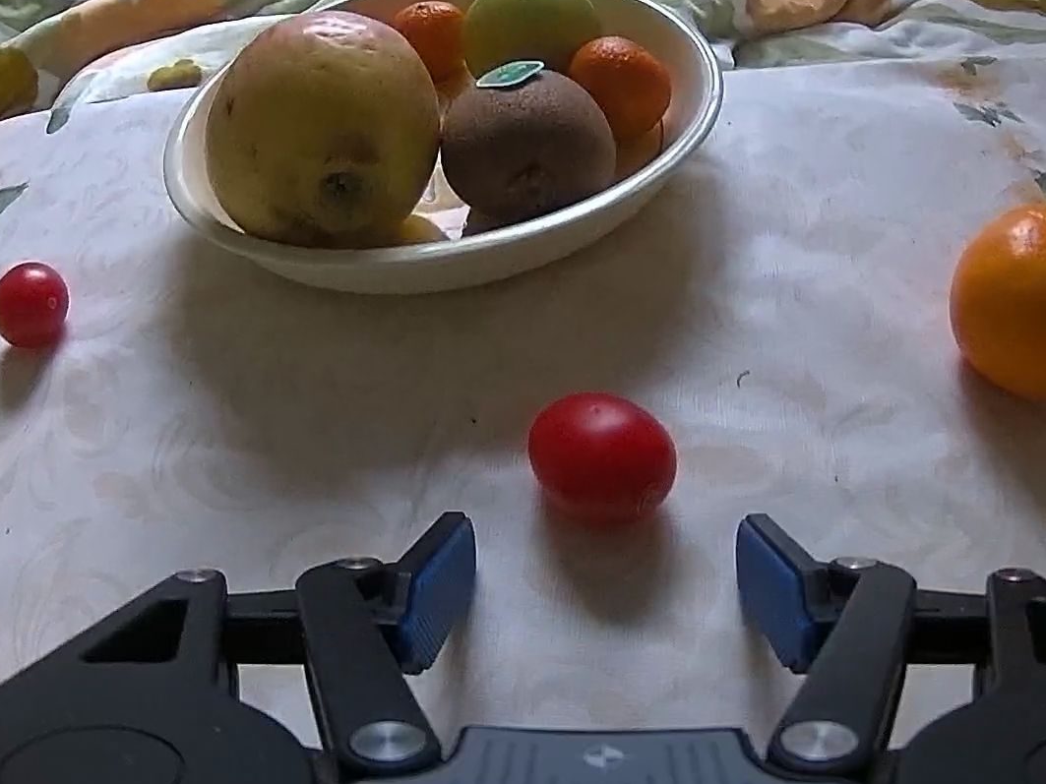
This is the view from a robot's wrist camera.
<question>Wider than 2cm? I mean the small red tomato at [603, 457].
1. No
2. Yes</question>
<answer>2</answer>
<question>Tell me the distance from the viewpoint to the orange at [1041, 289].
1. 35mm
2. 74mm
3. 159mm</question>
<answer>3</answer>
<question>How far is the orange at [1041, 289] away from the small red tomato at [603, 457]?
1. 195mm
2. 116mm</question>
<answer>2</answer>
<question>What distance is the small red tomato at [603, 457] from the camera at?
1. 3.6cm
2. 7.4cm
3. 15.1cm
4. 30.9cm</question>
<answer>3</answer>
